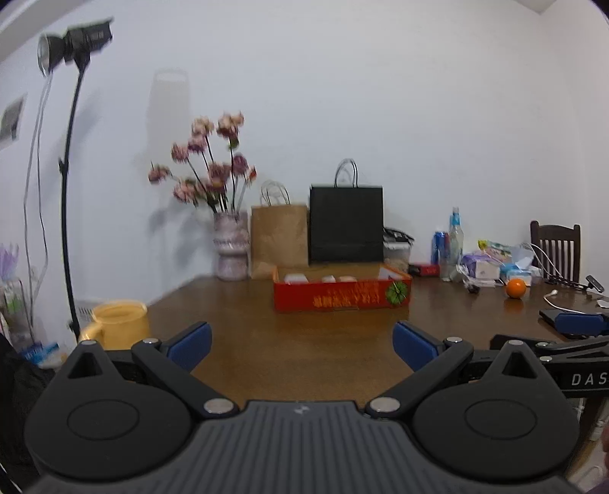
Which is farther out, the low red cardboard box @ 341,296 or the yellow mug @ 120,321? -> The low red cardboard box
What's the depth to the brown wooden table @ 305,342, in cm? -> 47.5 centimeters
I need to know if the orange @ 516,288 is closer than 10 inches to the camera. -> No
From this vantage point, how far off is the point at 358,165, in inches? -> 40.9 inches
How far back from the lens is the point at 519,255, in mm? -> 813 millimeters
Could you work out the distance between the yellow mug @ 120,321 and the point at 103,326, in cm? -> 2.9 centimeters
